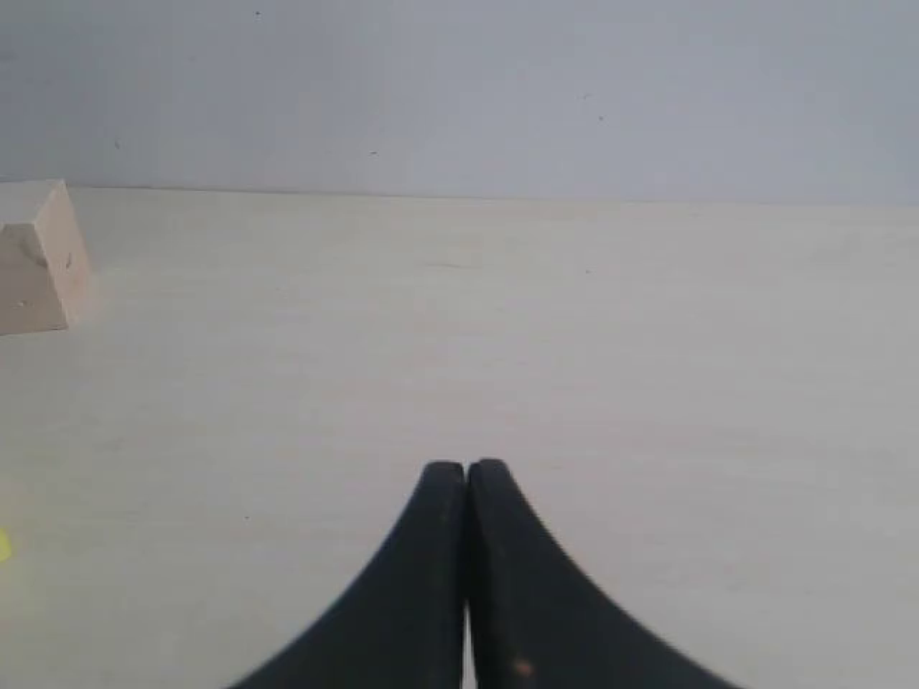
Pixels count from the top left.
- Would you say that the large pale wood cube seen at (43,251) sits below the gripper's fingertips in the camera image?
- No.
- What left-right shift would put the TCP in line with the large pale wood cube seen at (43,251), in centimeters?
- 27 cm left or so.
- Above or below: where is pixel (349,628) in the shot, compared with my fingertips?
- Pixel (349,628) appears below the fingertips in the shot.
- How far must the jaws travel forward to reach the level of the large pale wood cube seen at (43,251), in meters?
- Around 0.36 m forward.
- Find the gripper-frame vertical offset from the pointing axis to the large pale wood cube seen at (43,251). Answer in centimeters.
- Shift 5 cm down.
